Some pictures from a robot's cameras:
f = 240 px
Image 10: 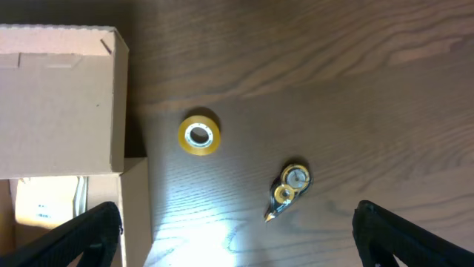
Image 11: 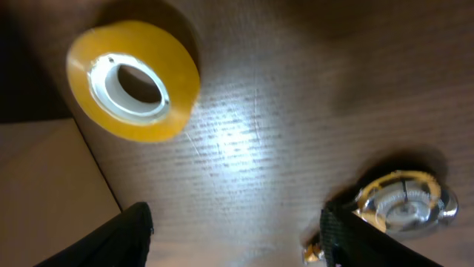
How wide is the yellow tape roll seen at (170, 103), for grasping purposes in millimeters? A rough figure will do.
I'd say 57 mm.
